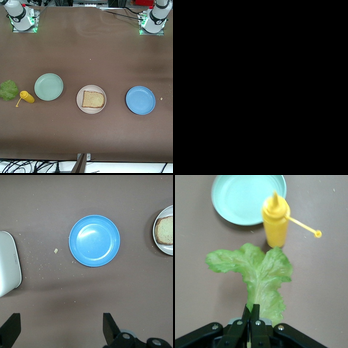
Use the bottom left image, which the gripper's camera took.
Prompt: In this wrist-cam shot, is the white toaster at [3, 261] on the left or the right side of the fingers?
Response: left

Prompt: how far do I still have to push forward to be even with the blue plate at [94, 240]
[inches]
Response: 15.8

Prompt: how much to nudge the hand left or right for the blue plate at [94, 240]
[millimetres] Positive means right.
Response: 103

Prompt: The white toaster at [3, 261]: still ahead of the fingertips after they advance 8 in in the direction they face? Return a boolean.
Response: True

